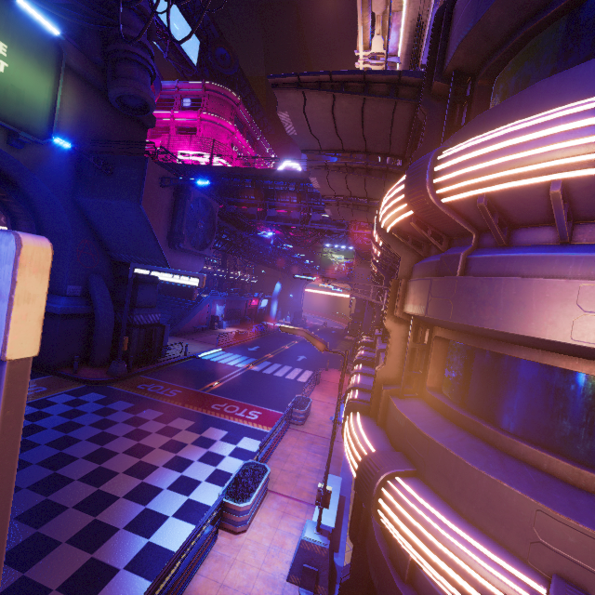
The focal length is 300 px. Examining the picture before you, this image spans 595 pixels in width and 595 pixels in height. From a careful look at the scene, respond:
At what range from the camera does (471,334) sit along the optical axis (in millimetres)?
4426

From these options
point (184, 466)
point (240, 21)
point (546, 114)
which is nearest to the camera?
point (546, 114)

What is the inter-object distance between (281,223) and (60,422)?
25110 millimetres

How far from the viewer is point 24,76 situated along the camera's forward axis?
47.5 feet

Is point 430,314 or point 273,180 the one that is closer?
point 430,314

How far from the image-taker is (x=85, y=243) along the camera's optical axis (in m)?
19.5

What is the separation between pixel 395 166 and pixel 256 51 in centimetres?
9187

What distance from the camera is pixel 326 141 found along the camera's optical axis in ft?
35.5

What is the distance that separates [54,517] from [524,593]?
36.3ft

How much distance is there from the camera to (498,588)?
2.91 metres

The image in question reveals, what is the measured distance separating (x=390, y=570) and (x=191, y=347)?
27398 mm

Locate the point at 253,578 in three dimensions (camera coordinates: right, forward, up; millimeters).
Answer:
(-1084, 7305, -6905)

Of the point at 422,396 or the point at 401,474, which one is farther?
the point at 422,396

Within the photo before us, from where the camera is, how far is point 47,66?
1535cm

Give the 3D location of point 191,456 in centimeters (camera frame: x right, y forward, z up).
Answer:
(-431, 1216, -648)

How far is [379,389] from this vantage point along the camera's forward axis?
6379 mm

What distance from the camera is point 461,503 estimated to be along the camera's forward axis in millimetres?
3709

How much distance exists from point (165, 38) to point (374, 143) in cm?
4994

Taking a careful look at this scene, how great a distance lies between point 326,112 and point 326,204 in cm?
877

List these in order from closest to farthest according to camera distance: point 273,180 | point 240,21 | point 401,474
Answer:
point 401,474 → point 273,180 → point 240,21

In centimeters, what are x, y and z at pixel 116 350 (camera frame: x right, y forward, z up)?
(-1289, 2120, -374)

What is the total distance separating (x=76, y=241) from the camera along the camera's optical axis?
18922mm

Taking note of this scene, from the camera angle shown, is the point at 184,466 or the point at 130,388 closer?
the point at 184,466
